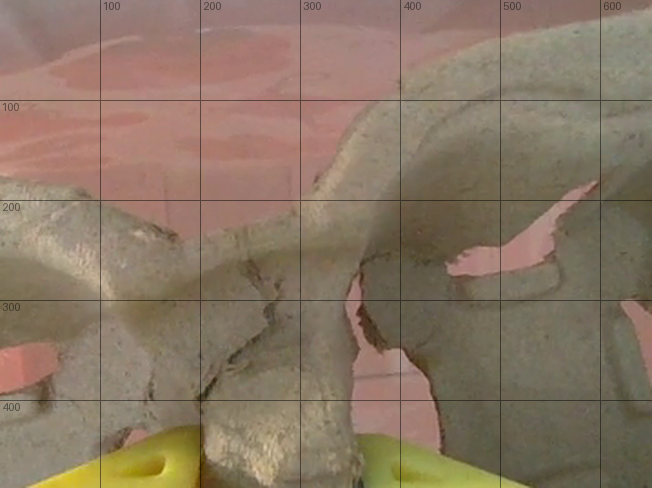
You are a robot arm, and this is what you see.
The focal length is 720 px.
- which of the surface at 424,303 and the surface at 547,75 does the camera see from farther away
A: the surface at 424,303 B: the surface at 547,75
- A
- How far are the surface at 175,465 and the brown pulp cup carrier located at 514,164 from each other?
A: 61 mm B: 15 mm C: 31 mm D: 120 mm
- A
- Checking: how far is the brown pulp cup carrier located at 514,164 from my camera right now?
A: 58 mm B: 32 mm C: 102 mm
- C
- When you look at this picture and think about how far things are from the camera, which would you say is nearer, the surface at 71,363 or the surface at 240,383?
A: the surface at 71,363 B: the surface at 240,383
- B
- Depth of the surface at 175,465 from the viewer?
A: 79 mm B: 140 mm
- A
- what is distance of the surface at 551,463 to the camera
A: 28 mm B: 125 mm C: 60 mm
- B
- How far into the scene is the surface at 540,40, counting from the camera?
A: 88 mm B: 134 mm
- A
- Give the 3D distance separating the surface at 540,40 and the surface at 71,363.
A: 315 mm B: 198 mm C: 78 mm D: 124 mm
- C
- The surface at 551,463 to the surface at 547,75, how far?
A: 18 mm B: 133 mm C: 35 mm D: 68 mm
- D
